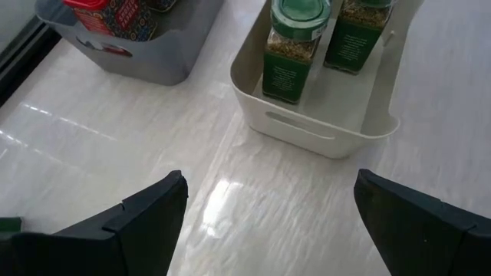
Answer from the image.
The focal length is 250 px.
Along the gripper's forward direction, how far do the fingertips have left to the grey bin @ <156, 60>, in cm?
16.3 cm
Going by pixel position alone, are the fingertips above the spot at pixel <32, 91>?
no
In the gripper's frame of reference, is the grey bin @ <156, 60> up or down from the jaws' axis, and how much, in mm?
up 46 mm
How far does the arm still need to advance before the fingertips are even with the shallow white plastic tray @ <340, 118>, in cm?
16.3 cm
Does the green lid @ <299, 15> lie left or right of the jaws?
right
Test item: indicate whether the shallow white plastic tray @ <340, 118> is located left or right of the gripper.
right
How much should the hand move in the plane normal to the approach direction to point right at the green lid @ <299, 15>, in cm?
right 2.7 cm, then up 7.9 cm
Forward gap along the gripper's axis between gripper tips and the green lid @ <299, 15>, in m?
0.103 m
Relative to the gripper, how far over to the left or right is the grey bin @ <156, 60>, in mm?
left 102 mm
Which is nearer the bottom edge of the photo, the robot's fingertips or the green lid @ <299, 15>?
the robot's fingertips
